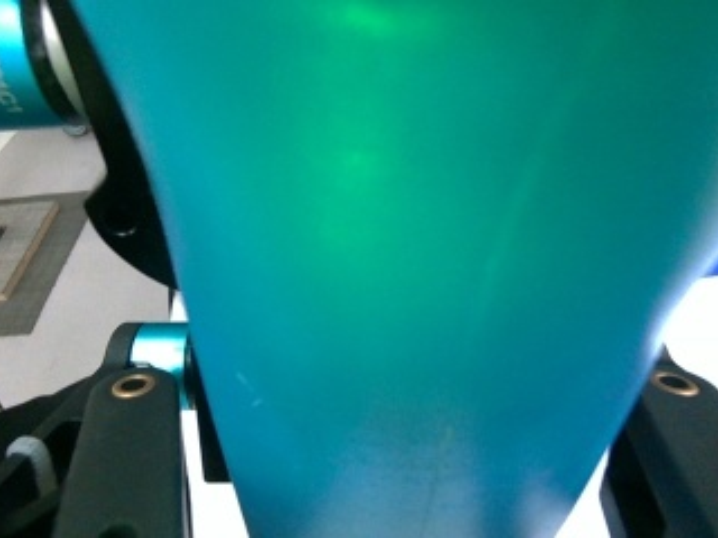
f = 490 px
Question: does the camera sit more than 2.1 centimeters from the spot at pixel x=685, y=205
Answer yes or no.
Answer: yes

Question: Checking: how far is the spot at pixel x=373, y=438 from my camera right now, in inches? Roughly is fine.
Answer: roughly 2 inches

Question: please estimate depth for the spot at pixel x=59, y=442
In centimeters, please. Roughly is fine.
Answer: roughly 7 centimeters

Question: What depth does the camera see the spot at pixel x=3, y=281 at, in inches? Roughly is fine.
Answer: roughly 46 inches

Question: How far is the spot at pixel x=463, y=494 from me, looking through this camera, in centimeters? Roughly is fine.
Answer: roughly 7 centimeters

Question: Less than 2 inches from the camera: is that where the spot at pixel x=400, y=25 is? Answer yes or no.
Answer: yes

